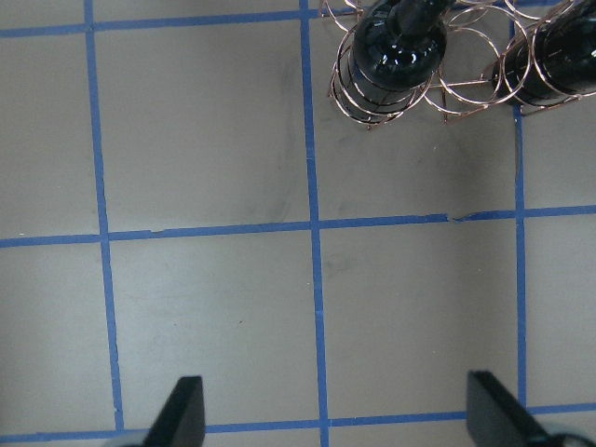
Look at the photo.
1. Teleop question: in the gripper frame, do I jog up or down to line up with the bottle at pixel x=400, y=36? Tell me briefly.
Move up.
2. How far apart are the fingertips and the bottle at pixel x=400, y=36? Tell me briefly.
Approximately 24.5 cm.
